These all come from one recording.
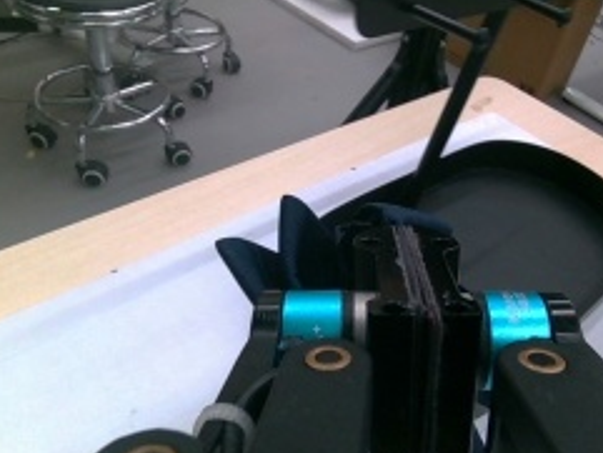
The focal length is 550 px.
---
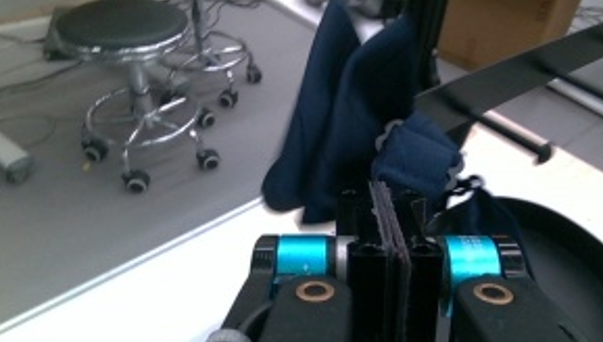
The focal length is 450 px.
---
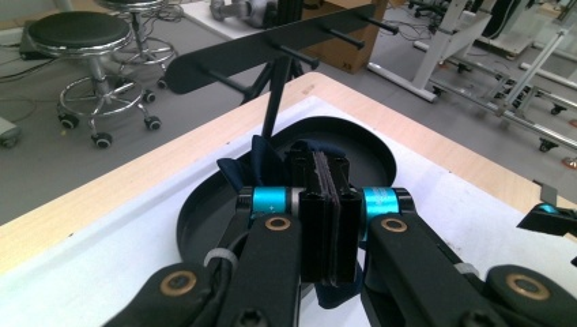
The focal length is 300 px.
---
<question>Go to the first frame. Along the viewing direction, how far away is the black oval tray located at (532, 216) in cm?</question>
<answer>Approximately 42.5 centimeters.</answer>
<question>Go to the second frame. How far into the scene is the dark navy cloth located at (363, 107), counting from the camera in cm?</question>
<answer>Around 13.9 centimeters.</answer>
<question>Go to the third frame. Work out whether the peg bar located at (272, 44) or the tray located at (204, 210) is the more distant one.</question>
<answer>It would be the tray.</answer>
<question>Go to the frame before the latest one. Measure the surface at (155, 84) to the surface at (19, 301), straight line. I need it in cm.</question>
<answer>It comes to 77.3 centimeters.</answer>
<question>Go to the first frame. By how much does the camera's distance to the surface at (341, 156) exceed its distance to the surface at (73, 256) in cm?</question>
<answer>11.2 centimeters behind.</answer>
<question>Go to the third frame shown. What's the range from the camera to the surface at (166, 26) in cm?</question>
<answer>The surface at (166, 26) sits about 213.0 centimeters away.</answer>
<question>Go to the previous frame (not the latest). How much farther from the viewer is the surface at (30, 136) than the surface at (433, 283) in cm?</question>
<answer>Just about 141.9 centimeters.</answer>
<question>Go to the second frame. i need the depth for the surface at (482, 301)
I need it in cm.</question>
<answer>Somewhere near 6.7 centimeters.</answer>
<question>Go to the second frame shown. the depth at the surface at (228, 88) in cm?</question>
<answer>Depth: 175.1 centimeters.</answer>
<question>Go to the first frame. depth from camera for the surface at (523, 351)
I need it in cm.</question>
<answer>That's 7.1 centimeters.</answer>
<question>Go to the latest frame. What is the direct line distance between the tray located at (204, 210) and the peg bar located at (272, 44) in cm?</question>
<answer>~18.7 centimeters</answer>
